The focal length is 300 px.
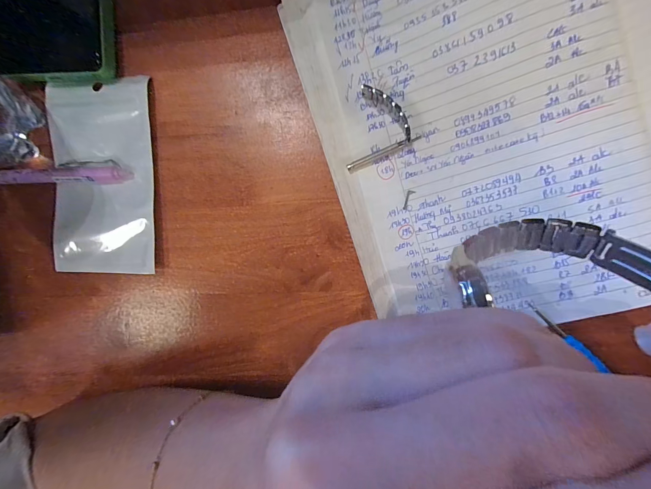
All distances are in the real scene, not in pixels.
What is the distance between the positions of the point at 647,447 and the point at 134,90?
0.916 feet

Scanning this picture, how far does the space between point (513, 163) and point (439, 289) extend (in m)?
0.086

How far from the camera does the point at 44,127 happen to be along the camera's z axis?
0.222 m

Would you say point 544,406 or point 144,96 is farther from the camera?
point 144,96

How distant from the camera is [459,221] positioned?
189 mm

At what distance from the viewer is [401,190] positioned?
0.633 ft

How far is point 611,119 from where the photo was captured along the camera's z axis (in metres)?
0.165

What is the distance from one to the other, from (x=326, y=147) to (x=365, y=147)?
0.084 feet

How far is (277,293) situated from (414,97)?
6.09 inches

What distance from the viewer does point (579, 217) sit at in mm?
173

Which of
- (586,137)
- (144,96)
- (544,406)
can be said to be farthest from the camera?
(144,96)

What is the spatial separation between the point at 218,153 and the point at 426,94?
0.142 meters

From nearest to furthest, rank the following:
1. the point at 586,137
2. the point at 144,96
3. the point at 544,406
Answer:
1. the point at 544,406
2. the point at 586,137
3. the point at 144,96

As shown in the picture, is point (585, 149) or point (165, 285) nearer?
point (585, 149)

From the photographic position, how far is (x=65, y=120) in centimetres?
21.9

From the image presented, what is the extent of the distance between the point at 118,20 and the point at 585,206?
0.324 metres

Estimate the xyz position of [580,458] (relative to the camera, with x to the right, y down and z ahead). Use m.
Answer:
(0.038, 0.032, 0.046)

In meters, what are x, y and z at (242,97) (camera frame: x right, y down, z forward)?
(-0.056, -0.100, 0.206)

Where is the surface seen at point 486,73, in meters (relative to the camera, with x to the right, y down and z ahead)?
(0.092, -0.097, 0.172)

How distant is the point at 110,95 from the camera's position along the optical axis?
212 millimetres

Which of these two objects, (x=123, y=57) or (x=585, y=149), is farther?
(x=123, y=57)

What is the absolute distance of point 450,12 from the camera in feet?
0.564

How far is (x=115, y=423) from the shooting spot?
0.221m
